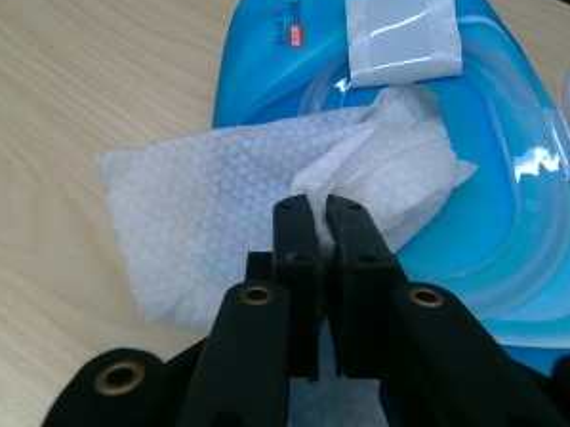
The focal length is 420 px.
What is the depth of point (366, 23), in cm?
15.3
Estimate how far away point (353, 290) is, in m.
0.072
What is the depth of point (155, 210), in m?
0.132
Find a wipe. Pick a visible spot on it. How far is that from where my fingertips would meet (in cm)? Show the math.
Where the fingertips would meet: at (306, 222), depth ~ 11.2 cm
Wipe: at (405, 44), depth ~ 14.8 cm
Ahead = object depth - fingertip depth = 14.8 - 11.2 = 3.6 cm
Right of the fingertips ~ 3.8 cm
Down from the fingertips ~ -6.1 cm
Total distance = sqrt(ahead**2 + right**2 + down**2) = sqrt(3.6**2 + 3.8**2 + (-6.1)**2) = 8.0 cm
